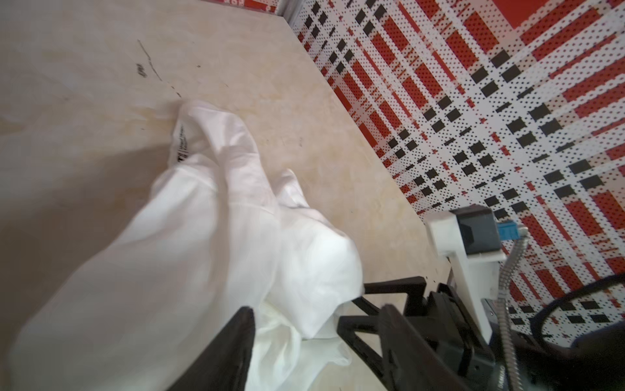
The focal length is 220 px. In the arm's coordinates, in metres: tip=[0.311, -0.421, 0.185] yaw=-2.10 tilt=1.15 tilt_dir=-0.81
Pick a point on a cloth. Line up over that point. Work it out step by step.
Cloth: at (189, 235)
Spot straight below the gripper: (220, 341)
Offset right in the picture ≈ -0.055 m
Offset up in the picture ≈ 0.046 m
Picture right, in the arm's axes = (cos(yaw), sin(yaw)) = (cos(-2.10), sin(-2.10)) = (-0.505, -0.863)
Picture up, in the arm's axes = (-sin(yaw), cos(yaw)) = (0.863, -0.505)
Move = offset right × picture right + offset up × picture up = -0.055 × (-0.505, -0.863) + 0.046 × (0.863, -0.505) = (0.067, 0.024) m
Target = tip + move = (0.311, -0.421) + (0.067, 0.024) = (0.378, -0.397) m
Distance to move = √(0.067² + 0.024²) = 0.071 m
Lined up before the move (within 0.02 m)? 0.071 ≥ 0.02, so no
